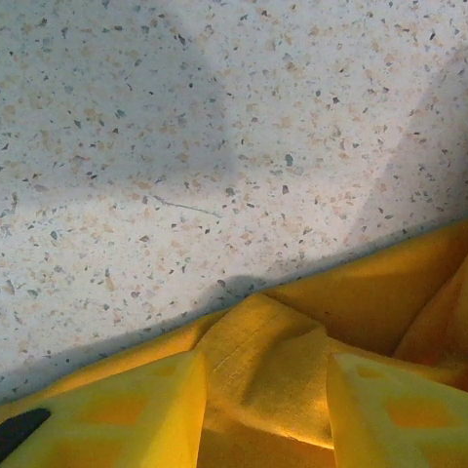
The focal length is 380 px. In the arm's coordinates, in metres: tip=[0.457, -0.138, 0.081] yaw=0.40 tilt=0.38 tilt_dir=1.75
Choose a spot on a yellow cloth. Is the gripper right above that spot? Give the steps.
Yellow cloth: at (462, 304)
Spot straight below the gripper: (254, 308)
Error right in the picture ≈ 0.074 m
Error up in the picture ≈ 0.005 m
Picture right, in the arm's axes = (cos(yaw), sin(yaw)) = (cos(0.40), sin(0.40)) = (0.921, 0.389)
Picture up, in the arm's axes = (-sin(yaw), cos(yaw)) = (-0.389, 0.921)
Move = error right × picture right + error up × picture up = 0.074 × (0.921, 0.389) + 0.005 × (-0.389, 0.921) = (0.066, 0.033) m
New position = tip + move = (0.457, -0.138) + (0.066, 0.033) = (0.523, -0.105) m
Distance to move = √(0.066² + 0.033²) = 0.074 m
Lined up (within 0.02 m)? 0.074 ≥ 0.02, so no
